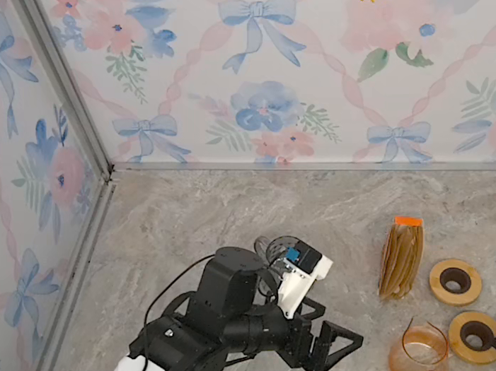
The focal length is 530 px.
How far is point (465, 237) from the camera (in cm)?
112.8
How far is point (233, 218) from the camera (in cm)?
115.2
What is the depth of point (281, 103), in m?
1.16
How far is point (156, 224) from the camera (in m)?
1.13
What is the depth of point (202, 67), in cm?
108.8
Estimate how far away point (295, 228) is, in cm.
113.4
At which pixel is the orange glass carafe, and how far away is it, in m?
(414, 365), 0.952 m
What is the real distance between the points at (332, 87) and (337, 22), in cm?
14.4
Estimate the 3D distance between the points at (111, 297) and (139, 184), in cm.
31.1
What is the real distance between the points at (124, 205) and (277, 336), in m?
0.68
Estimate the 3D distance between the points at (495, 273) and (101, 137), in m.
0.92
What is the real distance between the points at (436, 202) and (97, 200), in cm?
78.6
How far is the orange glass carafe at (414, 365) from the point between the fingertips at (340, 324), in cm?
28.1
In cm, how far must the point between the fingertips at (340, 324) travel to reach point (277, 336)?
11.8
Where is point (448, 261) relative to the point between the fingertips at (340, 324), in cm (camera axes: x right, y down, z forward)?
22.7, -6.2, 33.0
